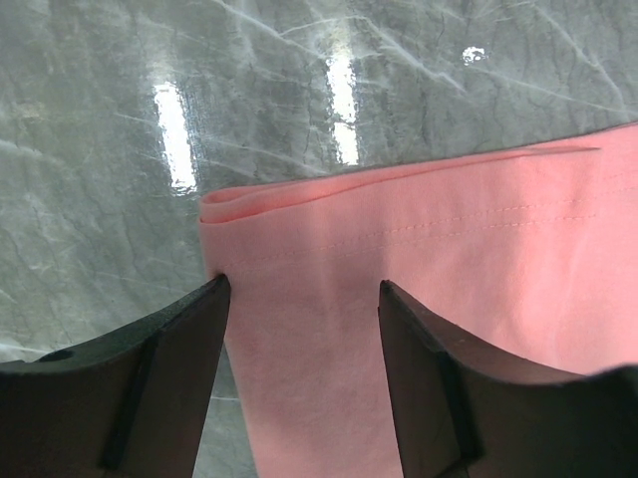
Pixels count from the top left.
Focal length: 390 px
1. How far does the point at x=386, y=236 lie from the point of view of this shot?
150 millimeters
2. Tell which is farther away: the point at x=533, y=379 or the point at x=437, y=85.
the point at x=437, y=85
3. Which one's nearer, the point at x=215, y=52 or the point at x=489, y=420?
the point at x=489, y=420
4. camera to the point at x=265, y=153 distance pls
141 millimeters
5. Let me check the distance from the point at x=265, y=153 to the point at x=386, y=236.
55 millimeters
